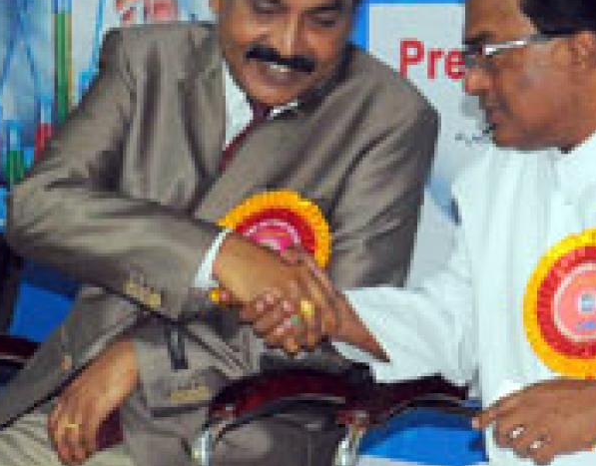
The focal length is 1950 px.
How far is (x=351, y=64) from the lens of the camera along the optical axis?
371 cm

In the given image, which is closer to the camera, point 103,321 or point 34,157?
point 103,321

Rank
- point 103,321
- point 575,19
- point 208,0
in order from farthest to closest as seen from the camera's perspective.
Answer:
point 208,0 > point 103,321 > point 575,19

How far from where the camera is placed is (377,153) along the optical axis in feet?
11.9

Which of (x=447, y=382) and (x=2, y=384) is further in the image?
(x=2, y=384)

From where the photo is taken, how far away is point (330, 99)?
367 cm

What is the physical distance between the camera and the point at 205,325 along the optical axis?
3.59 m

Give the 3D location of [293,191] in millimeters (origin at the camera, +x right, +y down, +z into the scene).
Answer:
(-9, -78, 3640)

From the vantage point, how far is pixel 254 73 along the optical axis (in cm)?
366

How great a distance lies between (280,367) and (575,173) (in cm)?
67

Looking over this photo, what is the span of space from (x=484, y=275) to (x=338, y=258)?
353mm

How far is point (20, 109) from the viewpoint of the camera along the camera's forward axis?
5.08m

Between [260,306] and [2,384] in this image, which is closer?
[260,306]

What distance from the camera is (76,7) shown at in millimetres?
4973

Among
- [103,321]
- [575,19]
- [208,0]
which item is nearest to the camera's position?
[575,19]

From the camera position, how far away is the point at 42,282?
505 centimetres

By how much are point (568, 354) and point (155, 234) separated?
0.80 metres

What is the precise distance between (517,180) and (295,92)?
1.77 feet

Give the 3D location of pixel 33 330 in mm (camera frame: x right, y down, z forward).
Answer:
(-695, 257, 5105)

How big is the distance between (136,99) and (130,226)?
13.0 inches

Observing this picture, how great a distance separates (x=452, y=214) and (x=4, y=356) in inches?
41.5

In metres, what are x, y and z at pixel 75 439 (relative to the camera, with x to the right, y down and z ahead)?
(-0.41, 0.38, 3.56)

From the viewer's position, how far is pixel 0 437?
12.4 ft
